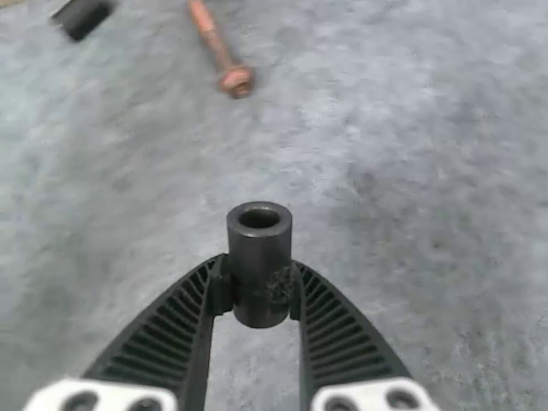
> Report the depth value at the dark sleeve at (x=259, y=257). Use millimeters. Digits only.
111
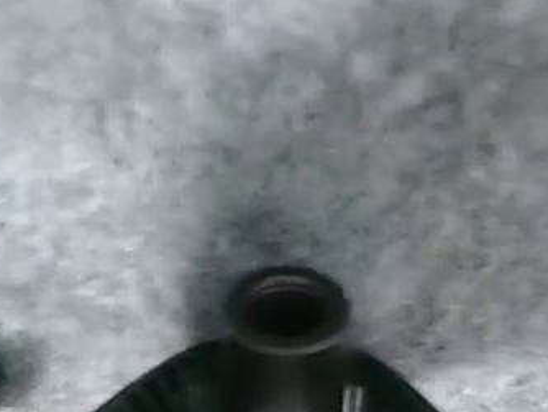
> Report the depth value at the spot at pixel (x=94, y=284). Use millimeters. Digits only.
111
